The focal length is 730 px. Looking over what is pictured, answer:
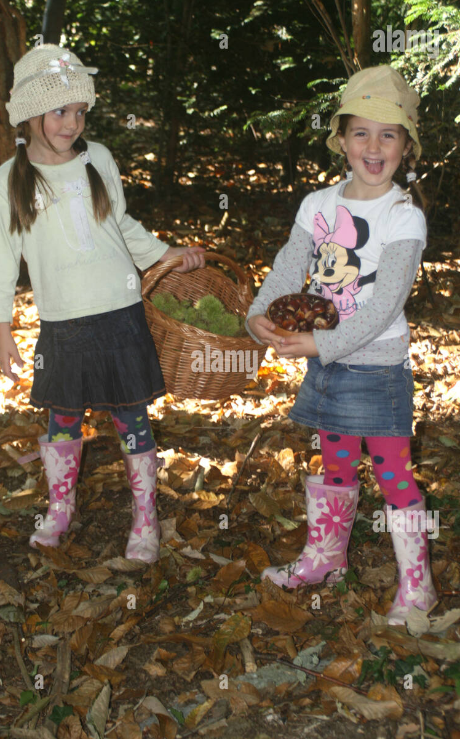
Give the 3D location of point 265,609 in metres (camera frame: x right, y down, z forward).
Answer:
(0.14, 0.92, 2.78)

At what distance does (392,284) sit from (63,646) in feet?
5.69

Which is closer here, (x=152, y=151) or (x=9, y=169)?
(x=9, y=169)

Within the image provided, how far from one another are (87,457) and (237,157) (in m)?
5.01

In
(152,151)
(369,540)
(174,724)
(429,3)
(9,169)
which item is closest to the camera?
(174,724)

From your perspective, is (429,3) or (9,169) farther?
(429,3)

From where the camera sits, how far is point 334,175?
7662mm

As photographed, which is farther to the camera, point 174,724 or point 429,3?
point 429,3

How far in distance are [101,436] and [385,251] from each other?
2335mm

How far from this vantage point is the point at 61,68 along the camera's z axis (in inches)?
104

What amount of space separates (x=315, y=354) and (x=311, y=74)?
5.50 metres

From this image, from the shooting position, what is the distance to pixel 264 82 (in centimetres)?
722

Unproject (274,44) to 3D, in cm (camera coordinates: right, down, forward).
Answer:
(43, -314, 715)

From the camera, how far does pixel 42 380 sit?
2938 millimetres

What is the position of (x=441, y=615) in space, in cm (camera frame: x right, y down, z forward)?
(80, 93, 274)

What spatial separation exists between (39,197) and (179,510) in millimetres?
1613

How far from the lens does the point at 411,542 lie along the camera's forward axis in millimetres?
2652

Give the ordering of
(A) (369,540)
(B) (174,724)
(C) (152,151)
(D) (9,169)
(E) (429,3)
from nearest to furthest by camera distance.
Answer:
(B) (174,724), (D) (9,169), (A) (369,540), (E) (429,3), (C) (152,151)

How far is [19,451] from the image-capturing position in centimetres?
403

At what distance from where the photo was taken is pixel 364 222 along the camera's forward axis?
2453 millimetres

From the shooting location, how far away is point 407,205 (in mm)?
2392

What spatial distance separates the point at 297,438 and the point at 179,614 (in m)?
1.52

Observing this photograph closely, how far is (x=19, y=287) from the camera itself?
615cm
